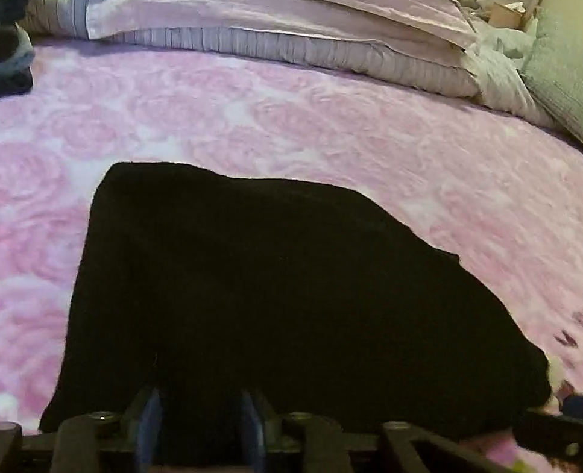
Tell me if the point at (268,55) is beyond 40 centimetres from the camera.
yes

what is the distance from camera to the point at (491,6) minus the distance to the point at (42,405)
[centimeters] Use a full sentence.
Seen from the camera, the point at (491,6) lies further off than the point at (42,405) by about 153.0 centimetres.

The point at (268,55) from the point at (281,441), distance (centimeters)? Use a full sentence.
The real-world distance between the point at (268,55) and the point at (281,441) is approximately 76.5 centimetres.

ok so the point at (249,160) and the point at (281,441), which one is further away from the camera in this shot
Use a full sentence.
Measured from the camera, the farther of the point at (249,160) and the point at (281,441) is the point at (249,160).

